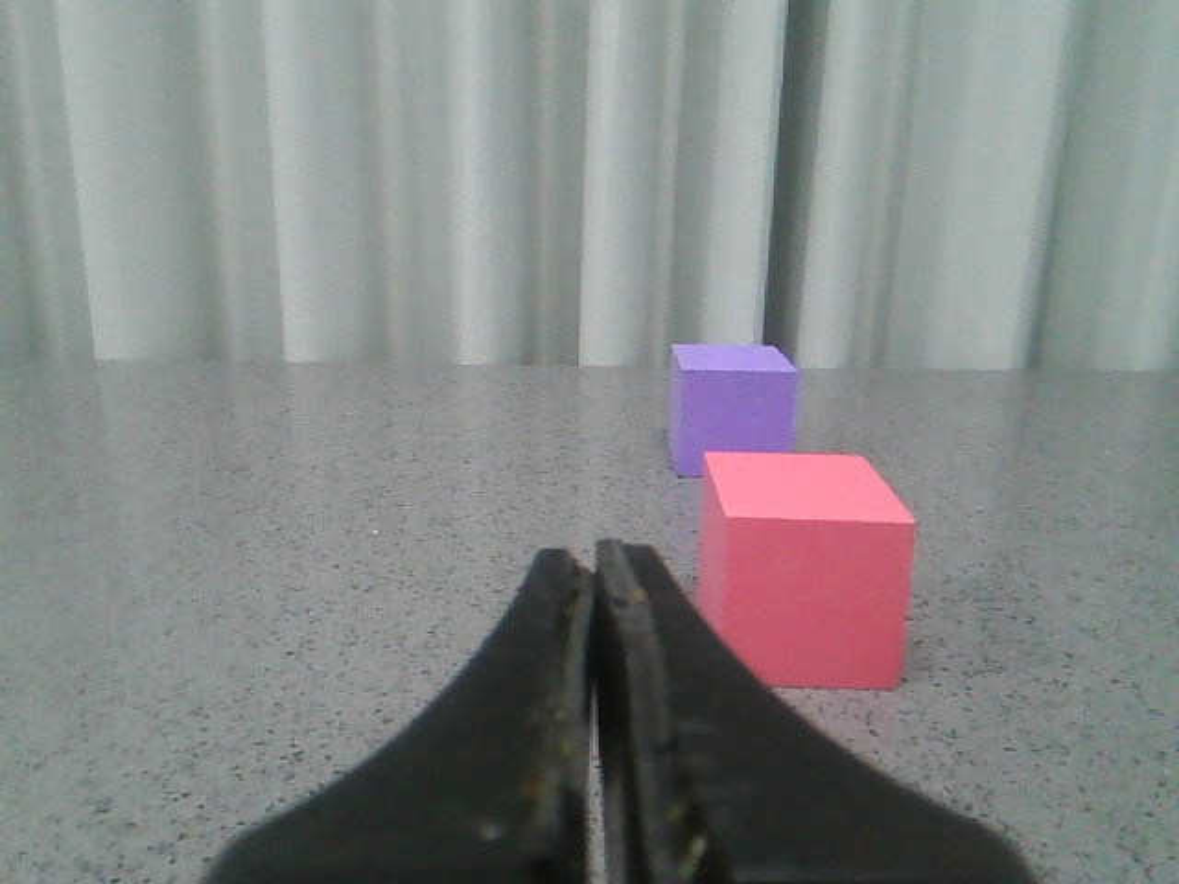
Say someone nudges the pinkish-red cube seen at (x=807, y=535) straight toward the middle of the picture. Would it slide left or right?
left
Relative to the purple cube seen at (x=734, y=391), does the pinkish-red cube seen at (x=807, y=535) belong to the background or the foreground of the shot?
the foreground
Would the pinkish-red cube seen at (x=807, y=535) need a longer hook than the purple cube seen at (x=734, y=391) to pull it in to the camera?
no
